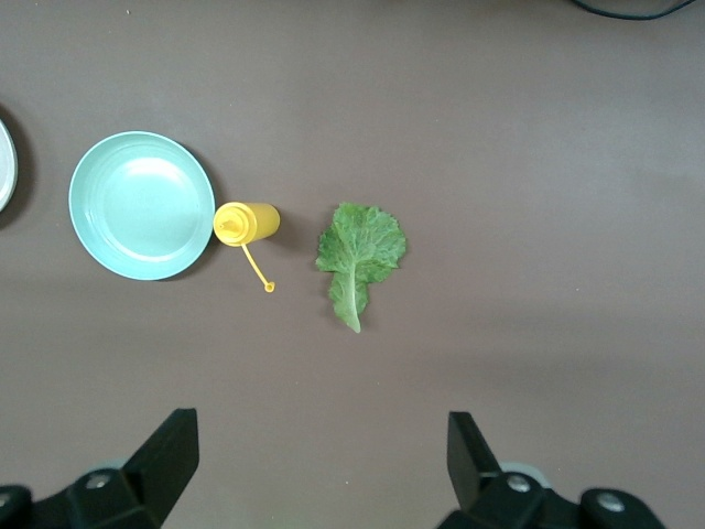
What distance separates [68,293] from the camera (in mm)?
617

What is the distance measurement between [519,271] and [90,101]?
0.635 metres

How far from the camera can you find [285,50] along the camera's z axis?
55.9 centimetres

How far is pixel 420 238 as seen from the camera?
0.596 m

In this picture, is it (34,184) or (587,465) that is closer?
(34,184)

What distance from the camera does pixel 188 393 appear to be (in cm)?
63.9

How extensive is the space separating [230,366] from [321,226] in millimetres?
248

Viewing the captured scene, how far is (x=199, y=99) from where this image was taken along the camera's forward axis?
0.571 meters

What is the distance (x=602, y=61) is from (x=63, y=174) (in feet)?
2.446

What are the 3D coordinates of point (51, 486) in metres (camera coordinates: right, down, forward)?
(-0.481, 0.348, 0.668)

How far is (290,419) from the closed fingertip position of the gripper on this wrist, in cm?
51.6

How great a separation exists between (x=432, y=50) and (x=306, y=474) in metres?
0.639

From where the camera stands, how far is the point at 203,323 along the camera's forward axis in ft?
2.036

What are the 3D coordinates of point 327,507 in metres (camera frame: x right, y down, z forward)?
(-0.044, 0.379, 0.666)

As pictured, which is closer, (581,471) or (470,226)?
(470,226)

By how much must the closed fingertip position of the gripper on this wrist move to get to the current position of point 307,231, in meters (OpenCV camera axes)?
(-0.056, -0.108, 0.434)

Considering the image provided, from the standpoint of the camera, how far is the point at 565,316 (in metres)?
0.609

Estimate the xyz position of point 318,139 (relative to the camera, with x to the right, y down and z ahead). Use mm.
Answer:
(-49, -172, 577)

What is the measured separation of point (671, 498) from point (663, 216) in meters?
0.436

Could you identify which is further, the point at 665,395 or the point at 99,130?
the point at 665,395

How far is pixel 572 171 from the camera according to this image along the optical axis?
577 millimetres

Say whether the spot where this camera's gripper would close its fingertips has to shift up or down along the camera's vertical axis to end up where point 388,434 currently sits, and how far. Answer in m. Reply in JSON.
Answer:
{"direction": "down", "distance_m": 0.195}

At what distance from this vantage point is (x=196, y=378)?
24.98 inches

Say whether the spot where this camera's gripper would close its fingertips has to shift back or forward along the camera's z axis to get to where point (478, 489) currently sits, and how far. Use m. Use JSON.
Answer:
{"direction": "back", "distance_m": 0.052}

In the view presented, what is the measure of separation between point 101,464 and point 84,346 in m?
0.193
